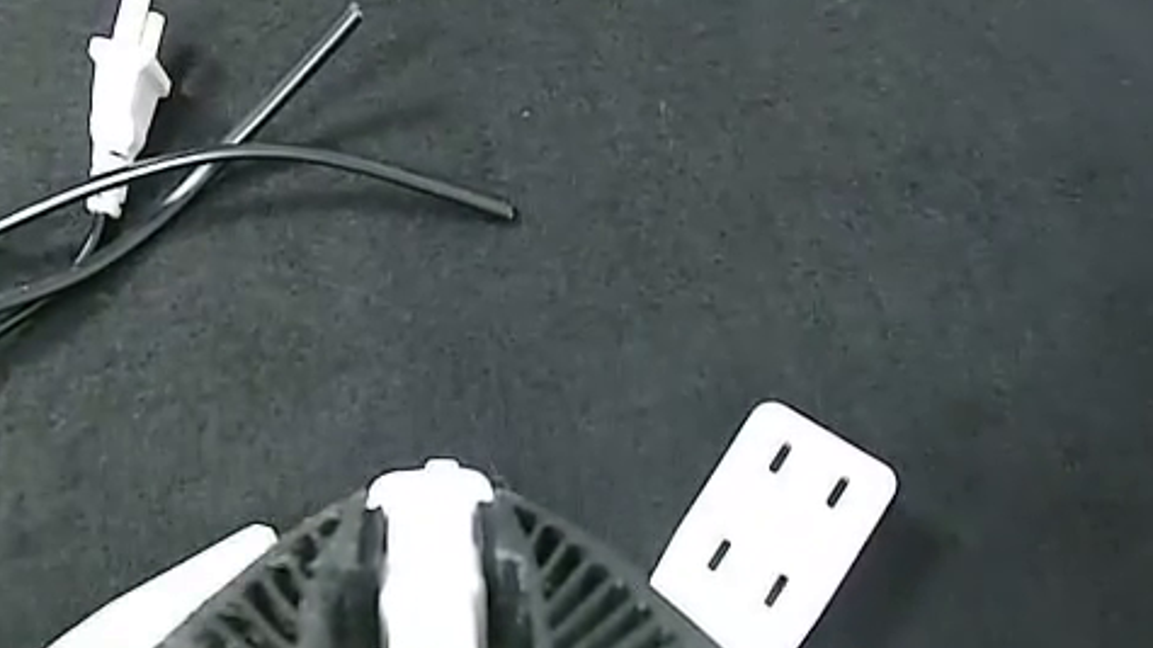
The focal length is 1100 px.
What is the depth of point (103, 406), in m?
0.24
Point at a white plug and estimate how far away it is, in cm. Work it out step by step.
Pixel: (430, 605)
Opposite edges: (379, 601), (486, 601)
Apparent span = 486 − 379 = 107 px
True span ≈ 1.2 cm
Depth = focal length × true span / apparent span = 1100 × 1.2 / 107 = 12.3 cm
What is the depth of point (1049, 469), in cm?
21.8
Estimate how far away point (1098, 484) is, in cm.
21.6
